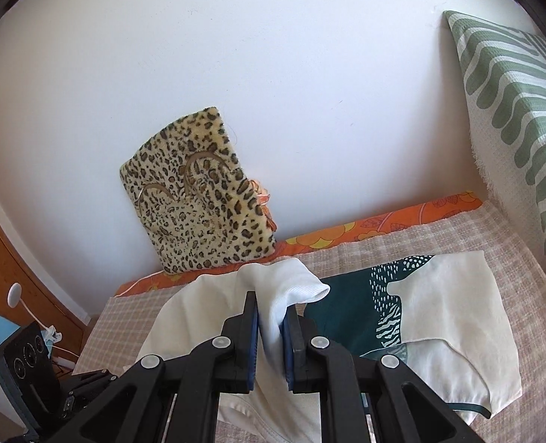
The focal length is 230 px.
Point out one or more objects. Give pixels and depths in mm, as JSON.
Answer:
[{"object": "leopard-print cushion", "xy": [196, 191], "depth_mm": 508}, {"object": "folded green-and-white garment", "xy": [412, 314], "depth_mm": 201}]

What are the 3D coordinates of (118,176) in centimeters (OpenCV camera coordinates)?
(-45.8, -14.3, 56.2)

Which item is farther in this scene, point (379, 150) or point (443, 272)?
point (379, 150)

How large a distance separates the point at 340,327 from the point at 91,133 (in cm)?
78.1

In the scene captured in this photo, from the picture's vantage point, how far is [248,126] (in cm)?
47.5

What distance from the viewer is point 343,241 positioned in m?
0.45

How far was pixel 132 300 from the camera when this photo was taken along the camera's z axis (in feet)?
1.92

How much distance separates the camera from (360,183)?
1.688ft

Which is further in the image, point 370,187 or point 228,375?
point 370,187

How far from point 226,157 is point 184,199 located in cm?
16.4

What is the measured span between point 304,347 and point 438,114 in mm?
579

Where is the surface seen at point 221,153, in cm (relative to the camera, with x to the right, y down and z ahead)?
(-10.2, -13.8, 44.3)

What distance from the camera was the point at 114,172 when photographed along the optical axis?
0.56 m

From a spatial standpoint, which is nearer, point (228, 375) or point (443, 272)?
point (228, 375)

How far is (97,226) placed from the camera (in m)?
0.69

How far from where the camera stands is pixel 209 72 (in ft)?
1.34

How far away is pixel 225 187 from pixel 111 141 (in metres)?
0.39

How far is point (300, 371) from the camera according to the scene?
6.5cm
